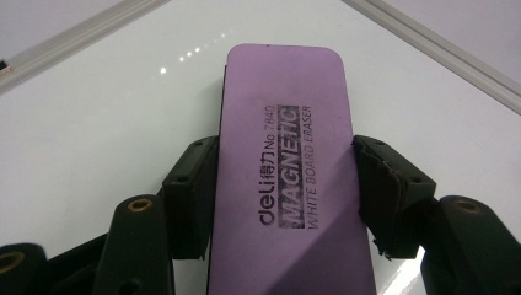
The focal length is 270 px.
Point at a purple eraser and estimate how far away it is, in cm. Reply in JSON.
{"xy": [290, 245], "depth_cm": 7.7}
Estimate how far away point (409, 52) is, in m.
0.159
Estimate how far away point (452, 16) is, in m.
0.182
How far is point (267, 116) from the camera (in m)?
0.094
